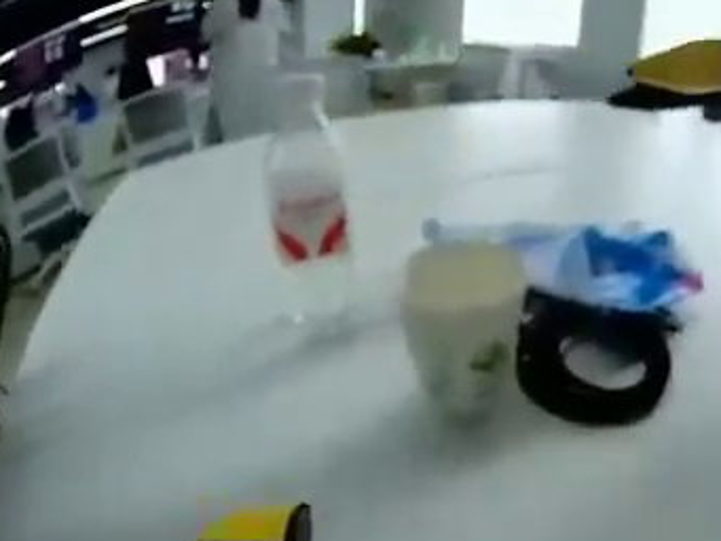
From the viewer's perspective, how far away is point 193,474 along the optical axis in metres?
0.231

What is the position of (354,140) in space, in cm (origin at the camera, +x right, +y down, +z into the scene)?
(-2.3, -24.8, 84.8)

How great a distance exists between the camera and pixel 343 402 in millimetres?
265

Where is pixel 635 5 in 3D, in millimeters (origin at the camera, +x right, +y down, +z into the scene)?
(1637, -1877, 2232)

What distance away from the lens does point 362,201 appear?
1.801ft

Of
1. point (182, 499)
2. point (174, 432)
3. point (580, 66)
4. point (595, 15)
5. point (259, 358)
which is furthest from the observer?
point (580, 66)

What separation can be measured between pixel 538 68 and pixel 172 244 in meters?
2.886

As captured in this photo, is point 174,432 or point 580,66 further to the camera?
point 580,66

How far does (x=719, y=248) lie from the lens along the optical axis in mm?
367

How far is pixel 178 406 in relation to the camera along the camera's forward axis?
0.281 metres

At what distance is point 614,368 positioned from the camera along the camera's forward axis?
9.76 inches

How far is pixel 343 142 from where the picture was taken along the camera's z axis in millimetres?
849

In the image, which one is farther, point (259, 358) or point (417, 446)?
point (259, 358)

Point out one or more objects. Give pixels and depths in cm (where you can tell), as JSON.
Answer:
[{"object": "clear water bottle", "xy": [307, 210]}, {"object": "black coiled cable", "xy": [595, 362]}, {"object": "pale paper cup", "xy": [464, 320], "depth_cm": 19.6}]

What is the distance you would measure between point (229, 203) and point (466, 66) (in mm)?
2969

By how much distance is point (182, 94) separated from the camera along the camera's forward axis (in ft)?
7.660

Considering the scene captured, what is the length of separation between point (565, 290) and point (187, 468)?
0.261m

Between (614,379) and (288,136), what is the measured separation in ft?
0.820
